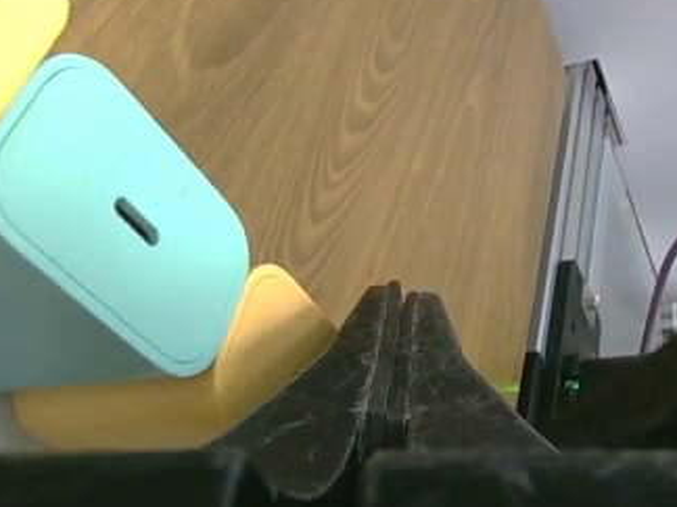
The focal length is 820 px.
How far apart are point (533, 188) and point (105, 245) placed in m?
0.424

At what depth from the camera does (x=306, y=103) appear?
0.283 m

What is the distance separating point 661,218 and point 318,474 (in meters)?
0.760

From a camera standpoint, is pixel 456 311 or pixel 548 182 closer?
pixel 456 311

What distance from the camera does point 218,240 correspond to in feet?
0.384

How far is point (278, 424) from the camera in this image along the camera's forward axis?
3.47 inches

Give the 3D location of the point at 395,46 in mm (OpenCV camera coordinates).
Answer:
(25, -90, 352)

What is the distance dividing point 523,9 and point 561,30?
0.118m

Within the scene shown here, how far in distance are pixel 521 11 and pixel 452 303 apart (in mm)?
252

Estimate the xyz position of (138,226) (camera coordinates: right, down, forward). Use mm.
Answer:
(-25, -4, 107)

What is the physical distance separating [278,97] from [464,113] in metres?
0.168

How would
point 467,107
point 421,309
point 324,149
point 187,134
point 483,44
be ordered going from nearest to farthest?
point 421,309
point 187,134
point 324,149
point 467,107
point 483,44

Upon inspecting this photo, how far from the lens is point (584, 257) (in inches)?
22.49

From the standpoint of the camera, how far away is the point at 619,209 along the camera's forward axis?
2.292 ft

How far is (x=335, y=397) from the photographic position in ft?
0.312

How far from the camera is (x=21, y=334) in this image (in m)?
0.106

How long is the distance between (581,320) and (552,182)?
0.325 ft

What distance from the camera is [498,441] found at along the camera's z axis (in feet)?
0.260

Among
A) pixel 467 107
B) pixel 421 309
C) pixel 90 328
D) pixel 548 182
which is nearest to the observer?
pixel 90 328

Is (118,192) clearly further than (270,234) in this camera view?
No

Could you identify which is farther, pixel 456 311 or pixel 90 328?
pixel 456 311

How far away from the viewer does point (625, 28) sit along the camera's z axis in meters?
0.620

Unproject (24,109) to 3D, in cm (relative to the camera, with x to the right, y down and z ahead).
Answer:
(-3.4, -1.6, 9.3)
